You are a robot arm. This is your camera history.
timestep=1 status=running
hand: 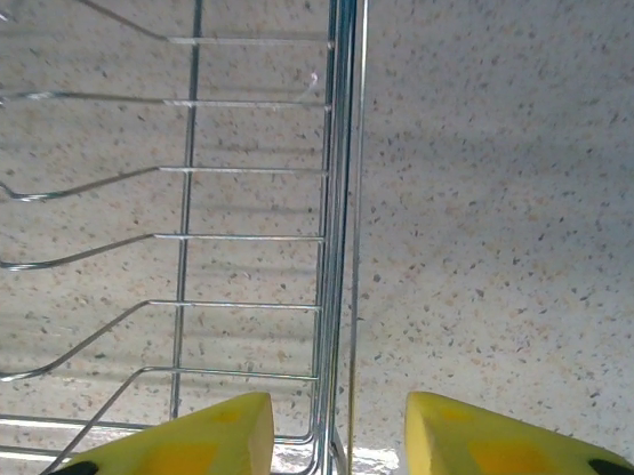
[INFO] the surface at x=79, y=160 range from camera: 241mm.
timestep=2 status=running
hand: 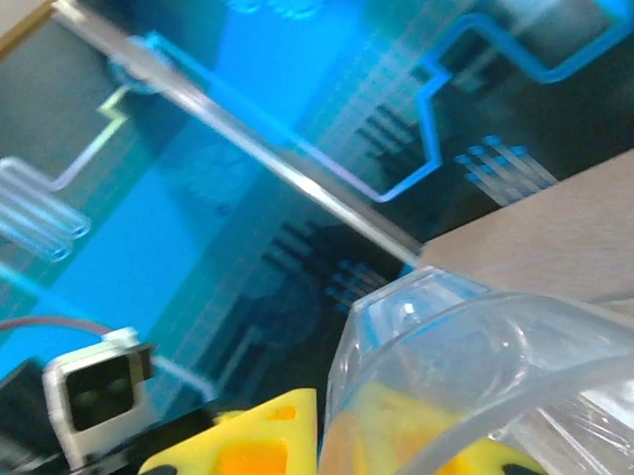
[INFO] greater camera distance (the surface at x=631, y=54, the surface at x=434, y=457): The surface at x=631, y=54.
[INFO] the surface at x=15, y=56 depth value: 906mm.
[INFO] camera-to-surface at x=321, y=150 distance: 968mm.
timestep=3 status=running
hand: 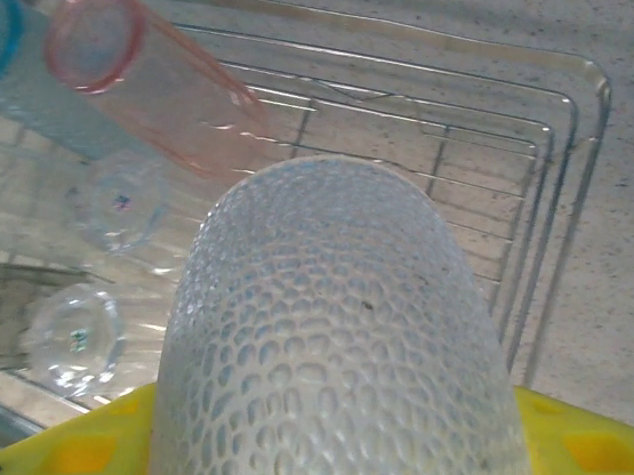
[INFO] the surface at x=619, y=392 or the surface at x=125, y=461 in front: The surface at x=125, y=461.
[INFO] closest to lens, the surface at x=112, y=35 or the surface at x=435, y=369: The surface at x=435, y=369.
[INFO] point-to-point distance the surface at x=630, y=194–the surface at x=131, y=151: 340mm.
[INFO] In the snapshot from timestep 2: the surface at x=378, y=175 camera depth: 936mm.
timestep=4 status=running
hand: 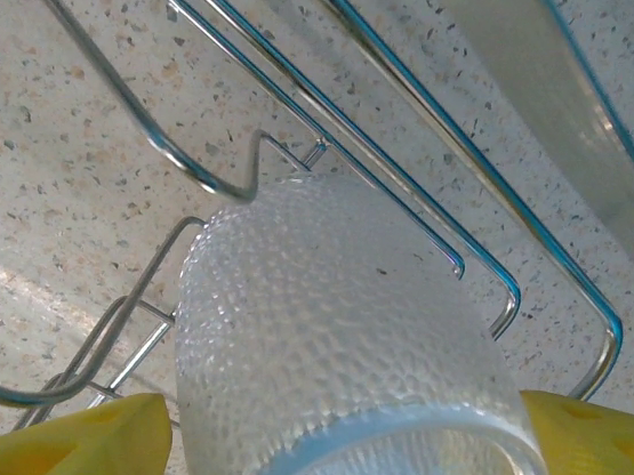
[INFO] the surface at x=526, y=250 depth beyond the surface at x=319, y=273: 96mm.
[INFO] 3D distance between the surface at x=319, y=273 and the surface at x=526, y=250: 128mm.
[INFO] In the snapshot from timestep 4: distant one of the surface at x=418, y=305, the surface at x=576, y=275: The surface at x=576, y=275.
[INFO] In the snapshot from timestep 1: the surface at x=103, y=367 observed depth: 232mm.
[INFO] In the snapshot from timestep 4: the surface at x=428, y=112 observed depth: 154mm.
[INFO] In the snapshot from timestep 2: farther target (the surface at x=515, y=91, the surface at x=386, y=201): The surface at x=386, y=201.
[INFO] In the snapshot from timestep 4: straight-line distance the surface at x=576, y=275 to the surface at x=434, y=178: 81mm.
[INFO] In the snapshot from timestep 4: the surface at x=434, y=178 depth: 161mm.
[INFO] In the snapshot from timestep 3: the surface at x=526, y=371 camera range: 307mm.
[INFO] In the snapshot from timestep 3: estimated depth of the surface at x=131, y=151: 281mm.
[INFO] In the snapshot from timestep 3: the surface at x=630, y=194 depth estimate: 309mm.
